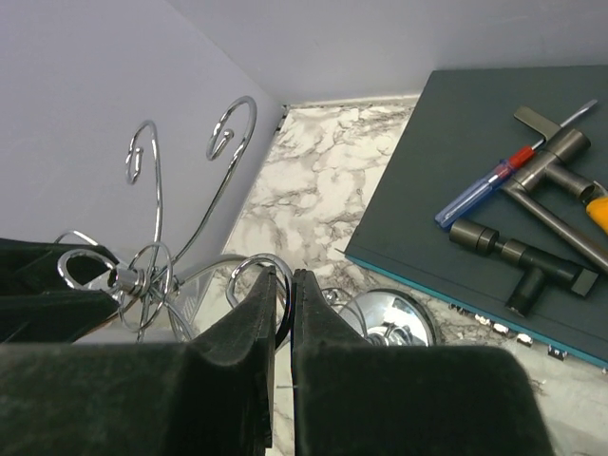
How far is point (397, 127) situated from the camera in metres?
0.576

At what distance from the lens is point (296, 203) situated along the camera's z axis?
25.61 inches

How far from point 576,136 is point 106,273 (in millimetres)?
412

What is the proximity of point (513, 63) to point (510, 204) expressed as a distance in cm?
19.4

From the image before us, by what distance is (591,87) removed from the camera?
1.242ft

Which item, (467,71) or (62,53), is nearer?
(467,71)

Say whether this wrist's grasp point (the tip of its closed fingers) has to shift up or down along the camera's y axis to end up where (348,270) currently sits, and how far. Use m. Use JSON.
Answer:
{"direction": "down", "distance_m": 0.037}

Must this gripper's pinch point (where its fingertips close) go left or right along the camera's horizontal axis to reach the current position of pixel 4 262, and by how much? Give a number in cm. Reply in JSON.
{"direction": "left", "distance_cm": 15.5}

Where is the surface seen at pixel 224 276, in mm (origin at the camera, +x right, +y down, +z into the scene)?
(-154, 86, 696)

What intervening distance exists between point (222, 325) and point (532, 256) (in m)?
0.332

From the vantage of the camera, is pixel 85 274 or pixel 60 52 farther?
pixel 60 52

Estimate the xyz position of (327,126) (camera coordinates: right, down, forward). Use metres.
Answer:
(0.037, -0.189, 0.677)

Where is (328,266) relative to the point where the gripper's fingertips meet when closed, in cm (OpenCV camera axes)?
(3.7, 3.4, 40.7)

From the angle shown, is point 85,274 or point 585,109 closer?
point 85,274

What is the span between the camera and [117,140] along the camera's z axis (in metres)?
0.603

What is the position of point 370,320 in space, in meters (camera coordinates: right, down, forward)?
(0.080, 0.114, 0.473)

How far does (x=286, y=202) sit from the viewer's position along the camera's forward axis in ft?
2.190

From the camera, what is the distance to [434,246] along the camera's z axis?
420 mm

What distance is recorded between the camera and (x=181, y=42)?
0.647 meters

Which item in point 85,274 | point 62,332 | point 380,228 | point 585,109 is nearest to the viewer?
point 62,332

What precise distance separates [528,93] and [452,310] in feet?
0.856

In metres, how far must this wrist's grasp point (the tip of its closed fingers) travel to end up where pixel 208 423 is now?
0.100

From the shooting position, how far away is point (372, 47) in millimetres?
532

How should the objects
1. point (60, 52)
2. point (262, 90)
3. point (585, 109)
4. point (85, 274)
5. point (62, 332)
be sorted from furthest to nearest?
point (262, 90) → point (60, 52) → point (585, 109) → point (85, 274) → point (62, 332)

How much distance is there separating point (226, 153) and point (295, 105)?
172mm

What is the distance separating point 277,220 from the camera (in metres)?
0.663

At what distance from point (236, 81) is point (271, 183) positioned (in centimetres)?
21.9
